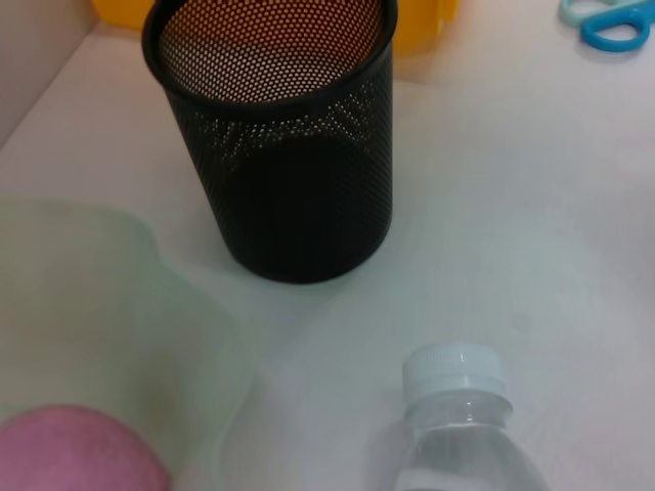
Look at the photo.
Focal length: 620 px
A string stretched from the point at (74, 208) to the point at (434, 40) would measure 8.4 in.
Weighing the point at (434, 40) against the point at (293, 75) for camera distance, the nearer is the point at (293, 75).
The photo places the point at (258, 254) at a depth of 9.9 in.
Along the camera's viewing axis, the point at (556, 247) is 10.3 in out.
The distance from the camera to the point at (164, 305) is 8.7 in.
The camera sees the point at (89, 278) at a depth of 9.3 in.
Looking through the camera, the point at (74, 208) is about 9.3 in away.
